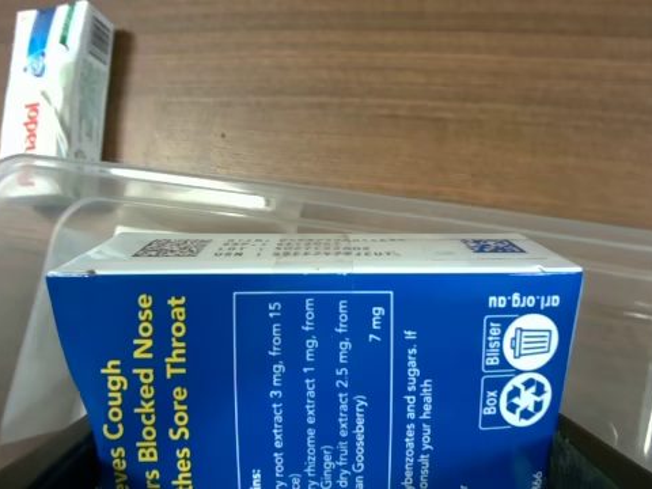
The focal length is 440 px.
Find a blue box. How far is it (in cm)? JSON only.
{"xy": [296, 360], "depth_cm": 6.4}
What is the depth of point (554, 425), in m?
0.071
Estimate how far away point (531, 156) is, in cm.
21.9
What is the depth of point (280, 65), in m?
0.257
